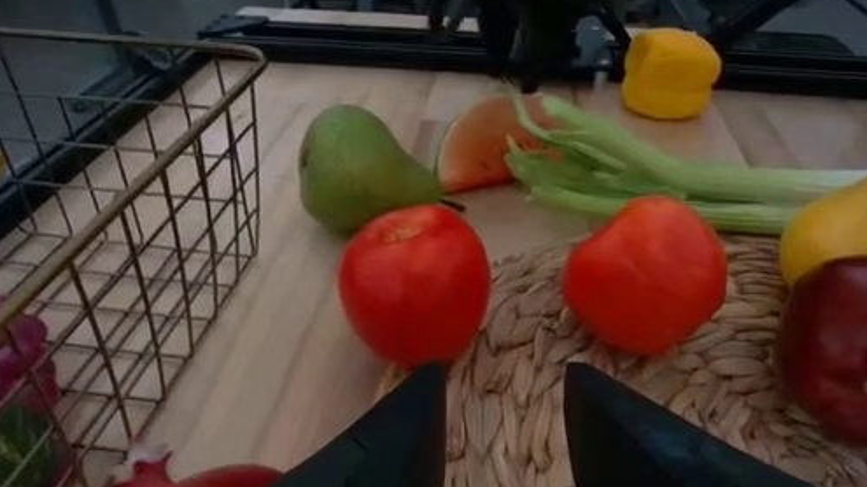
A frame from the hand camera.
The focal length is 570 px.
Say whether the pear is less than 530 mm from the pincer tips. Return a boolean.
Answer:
True
